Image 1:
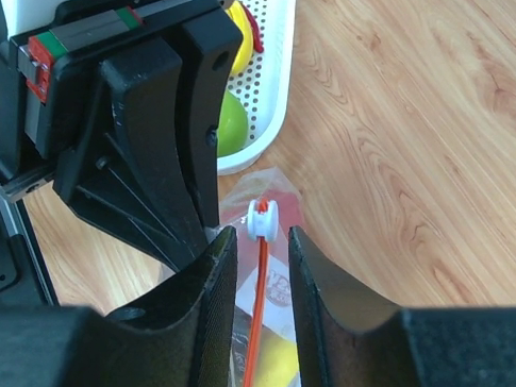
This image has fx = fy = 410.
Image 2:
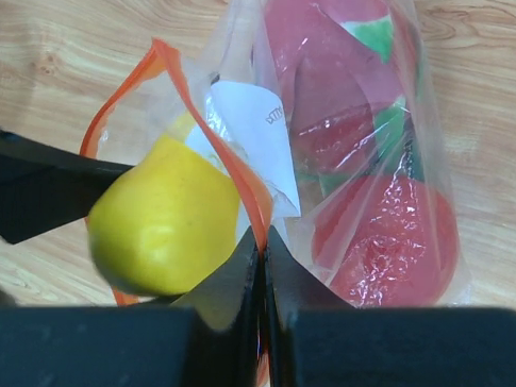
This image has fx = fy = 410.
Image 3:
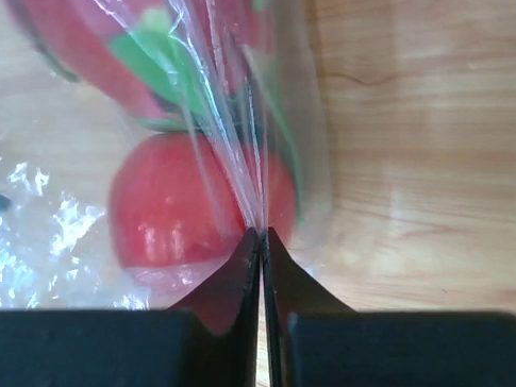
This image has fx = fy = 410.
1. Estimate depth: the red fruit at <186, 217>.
Approx. 0.161 m.
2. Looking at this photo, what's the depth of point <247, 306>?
Approx. 0.079 m.
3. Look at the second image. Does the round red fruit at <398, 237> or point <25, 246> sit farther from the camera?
Point <25, 246>.
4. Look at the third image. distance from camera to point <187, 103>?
Approx. 0.165 m.
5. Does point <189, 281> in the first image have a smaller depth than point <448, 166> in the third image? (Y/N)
Y.
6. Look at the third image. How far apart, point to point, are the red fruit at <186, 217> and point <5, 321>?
Approx. 0.127 m.
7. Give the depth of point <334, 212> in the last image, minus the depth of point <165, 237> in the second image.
0.033 m.
